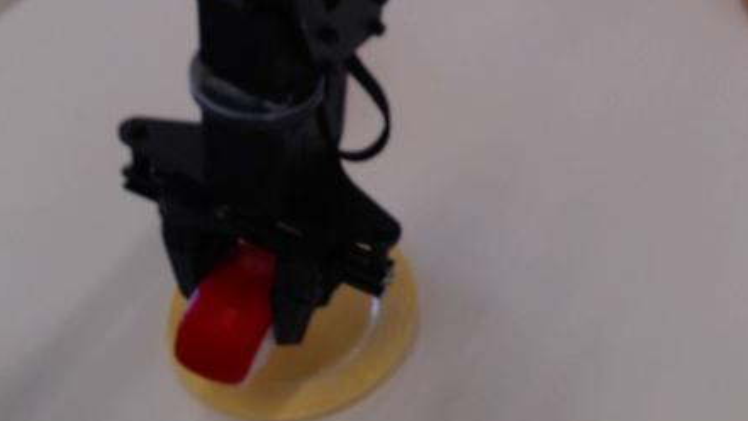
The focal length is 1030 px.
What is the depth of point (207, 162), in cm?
32.9
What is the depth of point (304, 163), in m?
0.338
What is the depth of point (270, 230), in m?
0.350
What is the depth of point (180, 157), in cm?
34.3
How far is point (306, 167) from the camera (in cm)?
34.1
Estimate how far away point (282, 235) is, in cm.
34.9
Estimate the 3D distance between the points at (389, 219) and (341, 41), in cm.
6.7
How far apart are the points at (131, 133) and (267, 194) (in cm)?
5.7
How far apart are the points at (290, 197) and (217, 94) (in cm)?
5.0
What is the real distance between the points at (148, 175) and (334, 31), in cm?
10.8
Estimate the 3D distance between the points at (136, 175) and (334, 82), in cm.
8.2
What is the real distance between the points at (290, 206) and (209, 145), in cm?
3.3
